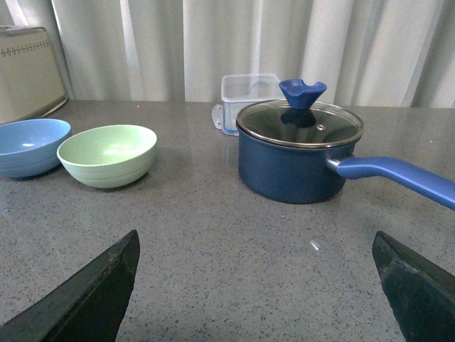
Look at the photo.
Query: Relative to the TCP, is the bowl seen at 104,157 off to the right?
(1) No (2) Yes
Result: (1) No
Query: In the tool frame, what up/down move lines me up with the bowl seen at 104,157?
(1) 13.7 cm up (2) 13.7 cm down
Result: (2) 13.7 cm down
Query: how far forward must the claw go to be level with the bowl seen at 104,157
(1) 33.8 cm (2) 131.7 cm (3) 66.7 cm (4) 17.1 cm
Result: (1) 33.8 cm
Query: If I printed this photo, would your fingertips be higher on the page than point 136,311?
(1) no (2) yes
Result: (2) yes
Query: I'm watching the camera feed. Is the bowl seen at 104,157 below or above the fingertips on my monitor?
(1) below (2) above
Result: (2) above
